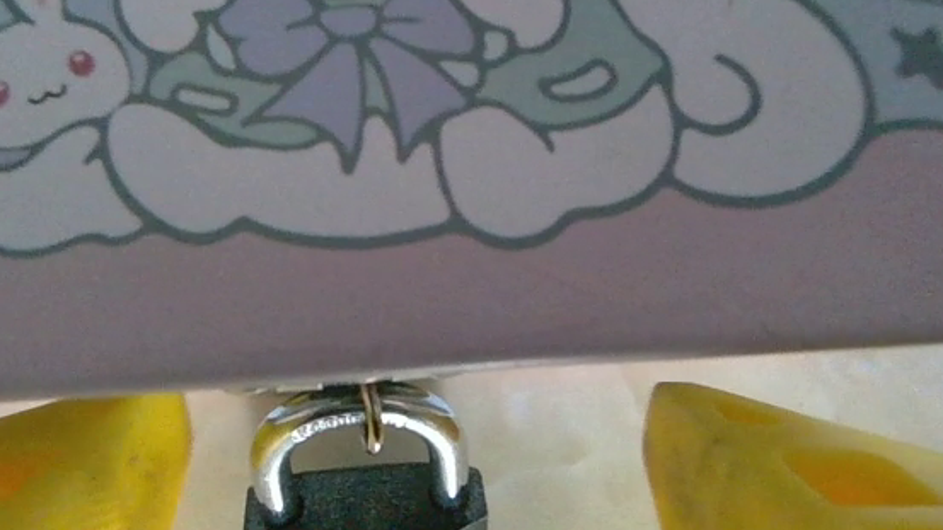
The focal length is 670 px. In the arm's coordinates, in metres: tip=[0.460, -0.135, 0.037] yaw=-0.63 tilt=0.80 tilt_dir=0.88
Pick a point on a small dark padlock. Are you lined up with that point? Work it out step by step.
Small dark padlock: at (365, 510)
Going straight down, the gripper lands at: (417, 413)
Error right in the picture ≈ -0.006 m
Error up in the picture ≈ -0.013 m
Picture right, in the arm's axes = (cos(yaw), sin(yaw)) = (cos(-0.63), sin(-0.63)) = (0.808, -0.589)
Picture up, in the arm's axes = (-sin(yaw), cos(yaw)) = (0.589, 0.808)
Move = error right × picture right + error up × picture up = -0.006 × (0.808, -0.589) + (-0.013) × (0.589, 0.808) = (-0.013, -0.007) m
Goal = tip + move = (0.460, -0.135) + (-0.013, -0.007) = (0.447, -0.142) m
Distance to move = √((-0.013)² + (-0.007)²) = 0.015 m
Lined up (within 0.02 m)? 0.015 < 0.02, so yes
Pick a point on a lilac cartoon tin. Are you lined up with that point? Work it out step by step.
Lilac cartoon tin: at (391, 62)
Going straight down, the gripper lands at: (417, 413)
Error right in the picture ≈ -0.006 m
Error up in the picture ≈ 0.027 m
Picture right, in the arm's axes = (cos(yaw), sin(yaw)) = (cos(-0.63), sin(-0.63)) = (0.808, -0.589)
Picture up, in the arm's axes = (-sin(yaw), cos(yaw)) = (0.589, 0.808)
Move = error right × picture right + error up × picture up = -0.006 × (0.808, -0.589) + 0.027 × (0.589, 0.808) = (0.011, 0.025) m
Goal = tip + move = (0.460, -0.135) + (0.011, 0.025) = (0.471, -0.110) m
Distance to move = √(0.011² + 0.025²) = 0.027 m
Lined up (within 0.02 m)? 0.027 ≥ 0.02, so no
